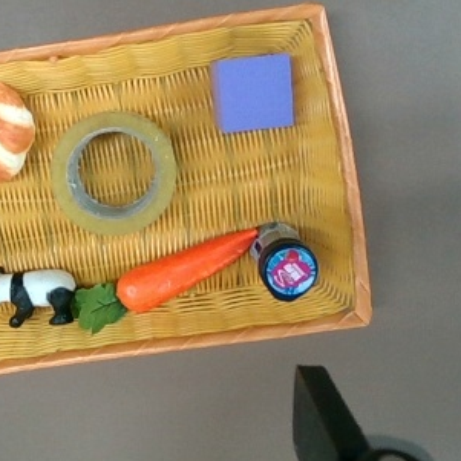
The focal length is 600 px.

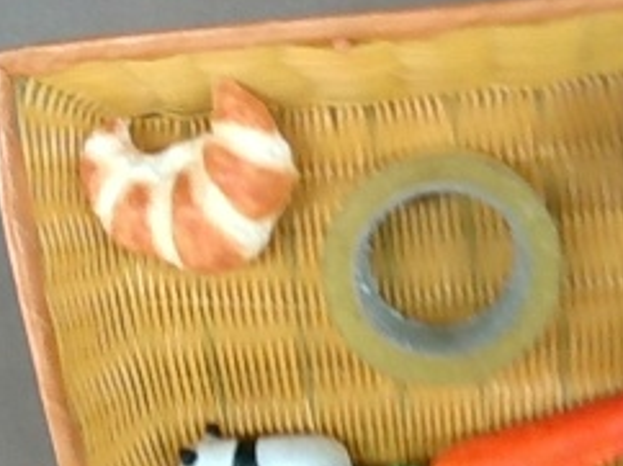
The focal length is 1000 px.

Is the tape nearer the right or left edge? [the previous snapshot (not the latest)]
left
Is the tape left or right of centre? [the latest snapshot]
right
